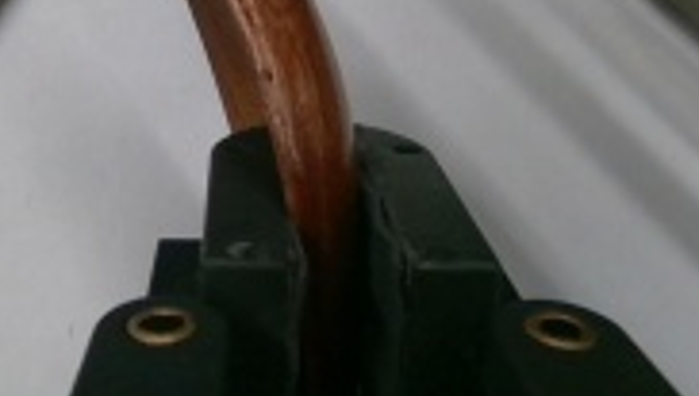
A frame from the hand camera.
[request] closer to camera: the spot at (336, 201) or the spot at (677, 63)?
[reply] the spot at (336, 201)
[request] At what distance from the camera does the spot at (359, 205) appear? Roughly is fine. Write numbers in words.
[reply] nine centimetres
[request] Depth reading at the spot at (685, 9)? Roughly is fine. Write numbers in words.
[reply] sixteen centimetres
